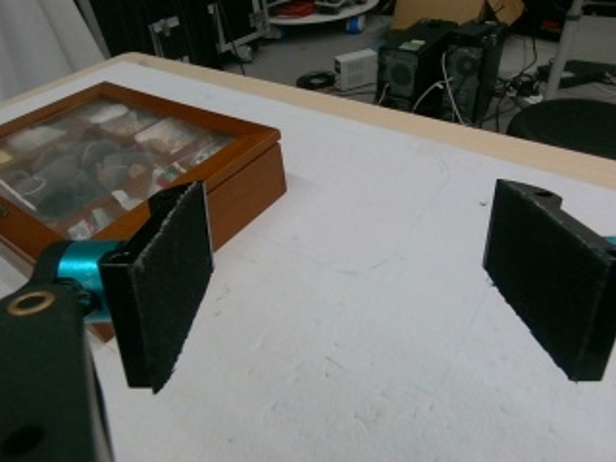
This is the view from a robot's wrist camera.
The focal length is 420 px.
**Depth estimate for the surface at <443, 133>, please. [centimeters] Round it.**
Relative to the camera, the surface at <443, 133> sits at a depth of 47 cm.

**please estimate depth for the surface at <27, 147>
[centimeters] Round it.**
The range from the camera to the surface at <27, 147> is 39 cm.

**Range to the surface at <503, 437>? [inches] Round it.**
The surface at <503, 437> is at a depth of 8 in.

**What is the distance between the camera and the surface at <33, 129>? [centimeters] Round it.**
From where the picture was taken, the surface at <33, 129> is about 41 cm away.

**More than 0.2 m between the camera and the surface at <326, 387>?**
yes

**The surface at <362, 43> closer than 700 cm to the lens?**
yes

